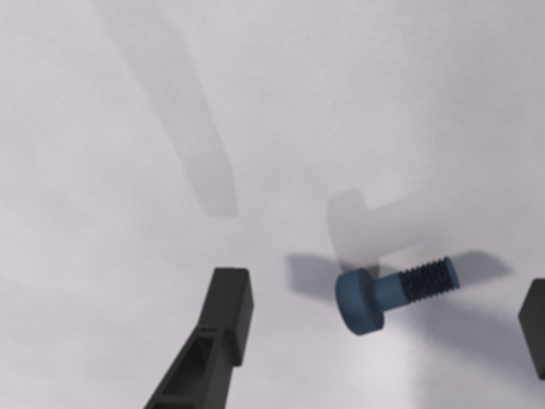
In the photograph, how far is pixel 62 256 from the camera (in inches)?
5.96

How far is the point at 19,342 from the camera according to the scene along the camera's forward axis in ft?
0.600

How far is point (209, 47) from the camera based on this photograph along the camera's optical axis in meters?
0.106

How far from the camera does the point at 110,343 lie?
178 mm

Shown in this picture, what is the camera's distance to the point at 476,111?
10.6cm

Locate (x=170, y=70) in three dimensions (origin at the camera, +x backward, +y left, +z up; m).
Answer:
(-0.110, 0.022, 0.030)

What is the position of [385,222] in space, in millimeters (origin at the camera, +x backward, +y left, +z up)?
(-129, -32, -5)

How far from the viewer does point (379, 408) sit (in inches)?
7.46

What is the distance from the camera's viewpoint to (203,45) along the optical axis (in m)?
0.106

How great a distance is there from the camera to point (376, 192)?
0.123m
